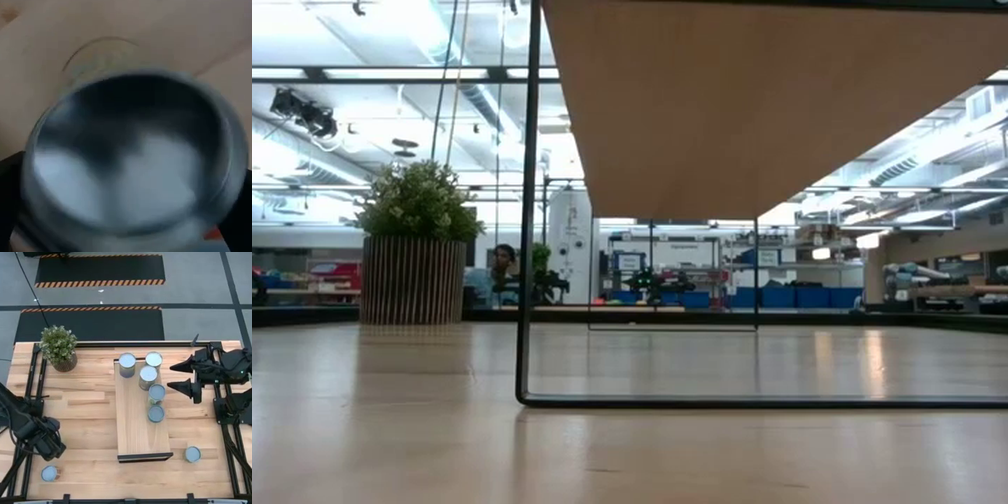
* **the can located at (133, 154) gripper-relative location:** Right 0.5 centimetres; up 1.5 centimetres; back 1.8 centimetres
